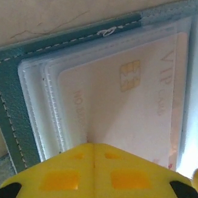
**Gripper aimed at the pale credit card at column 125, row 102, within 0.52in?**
no

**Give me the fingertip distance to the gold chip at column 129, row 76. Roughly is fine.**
approx. 0.03m

